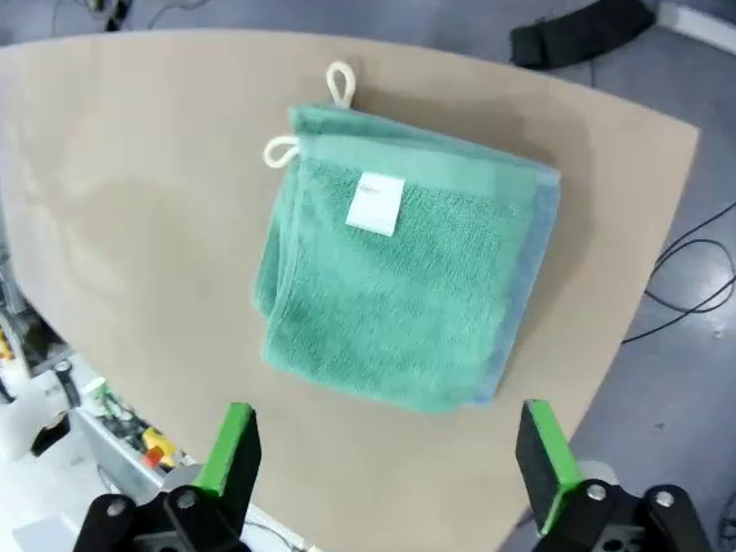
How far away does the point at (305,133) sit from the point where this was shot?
290mm
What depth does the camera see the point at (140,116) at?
445mm
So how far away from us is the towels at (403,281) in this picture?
267mm
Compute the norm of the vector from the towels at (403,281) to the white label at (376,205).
46mm
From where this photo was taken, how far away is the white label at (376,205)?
258mm
